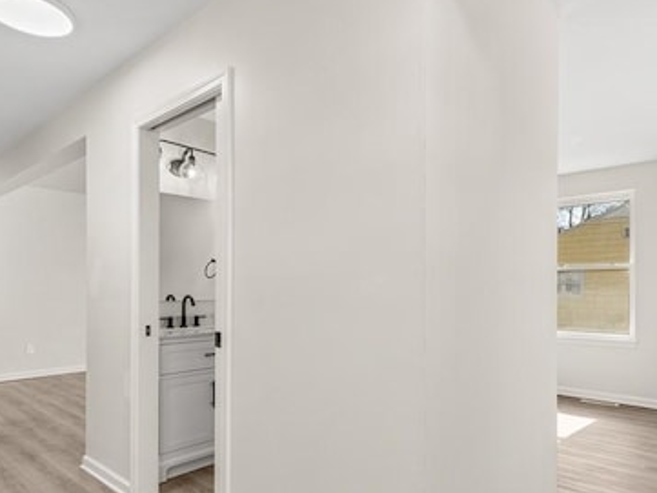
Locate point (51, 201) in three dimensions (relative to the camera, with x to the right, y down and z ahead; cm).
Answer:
(-398, -62, 712)

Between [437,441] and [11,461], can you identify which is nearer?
[437,441]

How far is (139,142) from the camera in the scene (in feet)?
9.51

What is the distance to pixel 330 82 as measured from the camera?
177cm

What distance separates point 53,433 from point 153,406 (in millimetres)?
1851

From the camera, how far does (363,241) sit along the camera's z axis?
162 centimetres

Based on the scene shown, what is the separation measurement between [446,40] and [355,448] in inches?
53.3

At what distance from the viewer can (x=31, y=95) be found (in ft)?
11.6

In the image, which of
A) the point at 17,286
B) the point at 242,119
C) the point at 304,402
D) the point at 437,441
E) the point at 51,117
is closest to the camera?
the point at 437,441

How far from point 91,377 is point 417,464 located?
103 inches

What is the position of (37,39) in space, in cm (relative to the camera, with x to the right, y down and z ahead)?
(-161, -113, 282)

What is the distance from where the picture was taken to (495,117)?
1.85 m

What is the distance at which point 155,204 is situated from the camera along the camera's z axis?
295cm

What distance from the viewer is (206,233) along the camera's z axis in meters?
4.36

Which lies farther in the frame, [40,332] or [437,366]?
[40,332]

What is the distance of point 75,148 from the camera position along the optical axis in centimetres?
374

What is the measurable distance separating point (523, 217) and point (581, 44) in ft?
4.46

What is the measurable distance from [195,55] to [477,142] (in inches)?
59.8

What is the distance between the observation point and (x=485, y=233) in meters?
1.75

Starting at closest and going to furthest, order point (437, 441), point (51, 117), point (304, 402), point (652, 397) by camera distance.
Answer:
1. point (437, 441)
2. point (304, 402)
3. point (51, 117)
4. point (652, 397)

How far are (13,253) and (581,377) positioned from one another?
741cm

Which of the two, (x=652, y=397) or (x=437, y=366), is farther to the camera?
(x=652, y=397)

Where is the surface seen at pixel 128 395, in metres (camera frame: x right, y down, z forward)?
(-1.19, 0.90, 2.83)
